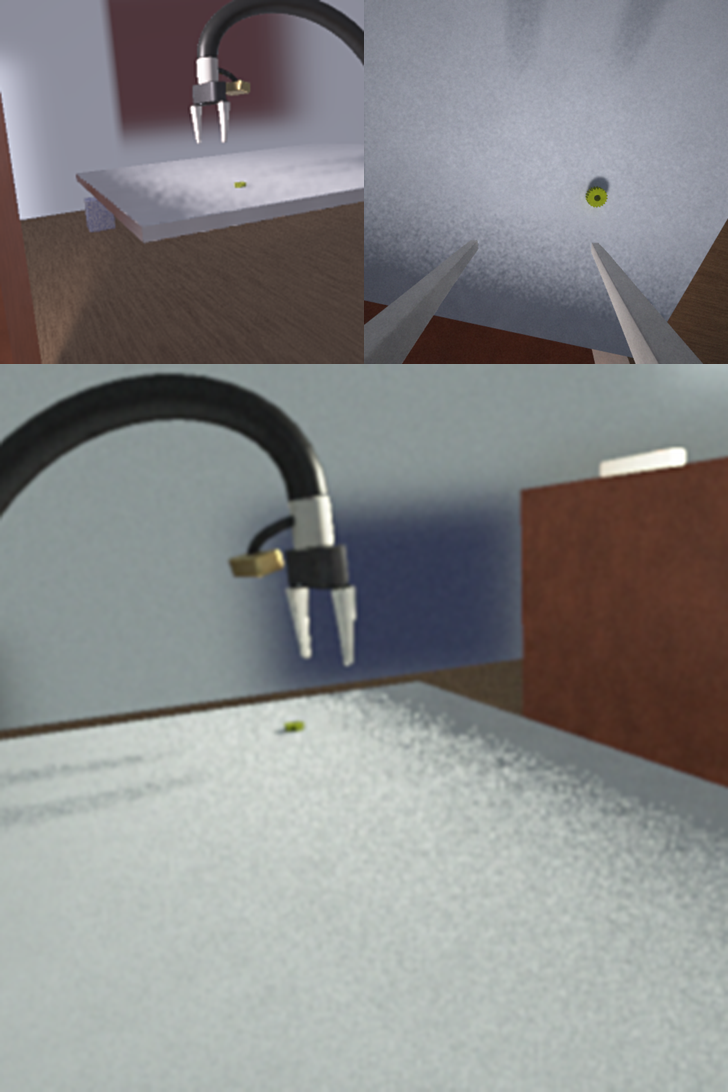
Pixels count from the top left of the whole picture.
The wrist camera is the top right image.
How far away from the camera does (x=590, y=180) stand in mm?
220

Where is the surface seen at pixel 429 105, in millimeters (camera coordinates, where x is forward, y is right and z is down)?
(199, -150, -99)

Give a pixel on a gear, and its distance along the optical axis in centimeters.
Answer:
[598,199], 21.8 centimeters

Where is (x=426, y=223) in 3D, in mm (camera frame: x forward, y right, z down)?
(236, -182, 63)

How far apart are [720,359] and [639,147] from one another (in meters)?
2.611

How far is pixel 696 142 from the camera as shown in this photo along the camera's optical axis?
207 millimetres

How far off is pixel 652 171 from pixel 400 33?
1.177 ft

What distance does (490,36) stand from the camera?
18.2 centimetres

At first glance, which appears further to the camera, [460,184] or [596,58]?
[460,184]

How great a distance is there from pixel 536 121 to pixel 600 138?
8.8cm

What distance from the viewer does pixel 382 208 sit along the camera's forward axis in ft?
0.760

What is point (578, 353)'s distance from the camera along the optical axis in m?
0.465

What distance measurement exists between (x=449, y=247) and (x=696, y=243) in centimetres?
38.5

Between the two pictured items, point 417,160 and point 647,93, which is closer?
point 647,93

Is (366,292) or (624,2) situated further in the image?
(366,292)

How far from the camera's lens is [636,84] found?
19.2 centimetres

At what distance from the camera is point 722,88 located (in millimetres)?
192

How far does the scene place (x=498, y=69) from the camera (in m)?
0.190
